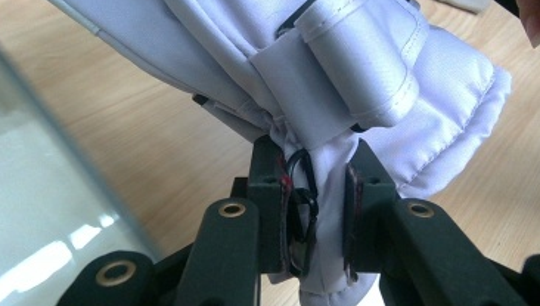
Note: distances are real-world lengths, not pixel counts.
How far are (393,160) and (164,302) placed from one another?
0.073 metres

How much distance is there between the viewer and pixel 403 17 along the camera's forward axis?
0.082m

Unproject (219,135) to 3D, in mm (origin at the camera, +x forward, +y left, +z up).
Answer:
(264, 41, 15)

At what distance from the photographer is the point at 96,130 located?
0.247m

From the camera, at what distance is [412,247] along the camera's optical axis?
61 mm

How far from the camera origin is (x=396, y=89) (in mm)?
72

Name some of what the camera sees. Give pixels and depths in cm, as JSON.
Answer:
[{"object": "lilac cuff", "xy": [376, 83], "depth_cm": 7.2}]

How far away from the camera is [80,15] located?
0.085 metres

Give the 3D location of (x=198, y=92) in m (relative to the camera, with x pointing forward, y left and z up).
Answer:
(0.095, 0.021, 0.018)

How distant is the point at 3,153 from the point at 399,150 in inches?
10.14

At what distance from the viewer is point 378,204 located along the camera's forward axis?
7.7 centimetres

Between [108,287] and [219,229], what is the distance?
0.069 ft

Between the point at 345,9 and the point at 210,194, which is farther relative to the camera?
the point at 210,194

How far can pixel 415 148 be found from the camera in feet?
0.316

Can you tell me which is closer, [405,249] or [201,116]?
[405,249]

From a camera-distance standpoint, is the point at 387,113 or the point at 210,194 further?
the point at 210,194

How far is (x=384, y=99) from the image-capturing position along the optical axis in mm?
72

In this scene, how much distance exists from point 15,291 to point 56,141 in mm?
101
